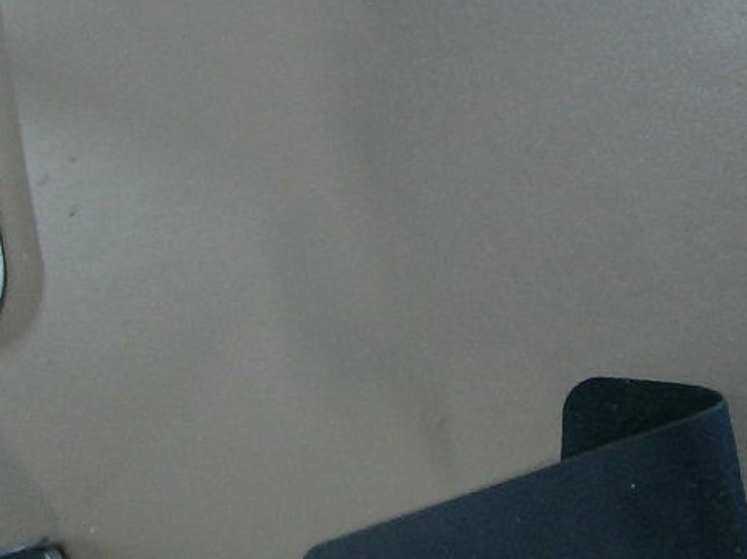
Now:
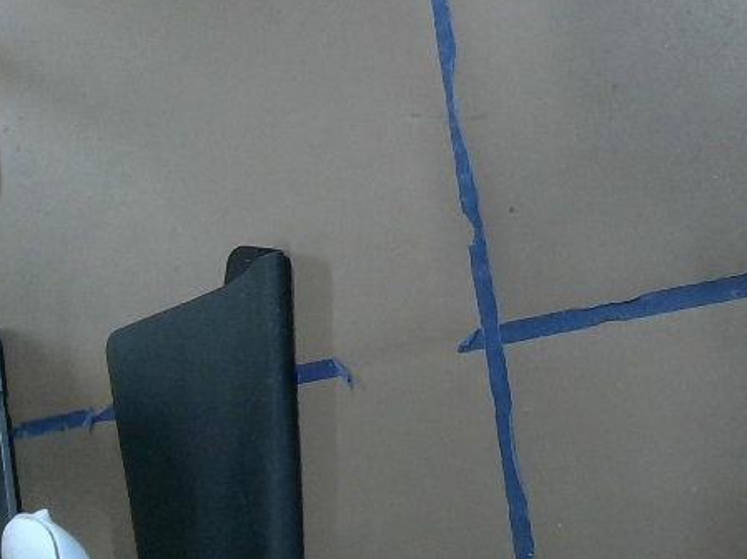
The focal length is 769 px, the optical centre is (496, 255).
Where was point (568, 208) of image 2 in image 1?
out of view
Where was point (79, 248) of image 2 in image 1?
[216, 388]
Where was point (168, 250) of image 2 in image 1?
[418, 388]
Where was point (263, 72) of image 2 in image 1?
[598, 33]
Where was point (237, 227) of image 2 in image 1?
[576, 339]
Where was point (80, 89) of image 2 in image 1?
[189, 96]
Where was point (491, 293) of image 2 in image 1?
out of view
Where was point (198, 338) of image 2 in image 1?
out of view
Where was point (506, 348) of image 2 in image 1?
out of view
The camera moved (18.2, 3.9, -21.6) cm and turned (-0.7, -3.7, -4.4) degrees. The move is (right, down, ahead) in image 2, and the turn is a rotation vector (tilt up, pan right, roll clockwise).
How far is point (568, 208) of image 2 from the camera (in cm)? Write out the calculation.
Match in image 1: out of view, so can't triangulate
Depth by eye ≈ 35.8 cm
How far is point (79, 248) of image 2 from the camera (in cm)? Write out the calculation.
Match in image 1: (216, 388)
Lens distortion: small
Without the rotation = (216, 388) rotated by (0.7, 3.7, 4.4) degrees = (263, 356)
Parallax in x = 263 - 79 = 184 px
Pixels from centre = 263 - 496 = -233 px
Depth = (focal length * move right - pixels from centre * move ahead) / parallax = (769 * 18.2 - (-233) * (-21.6)) / 184 = (13995.8 - 5032.8) / 184 = 8963 / 184 = 48.7 cm
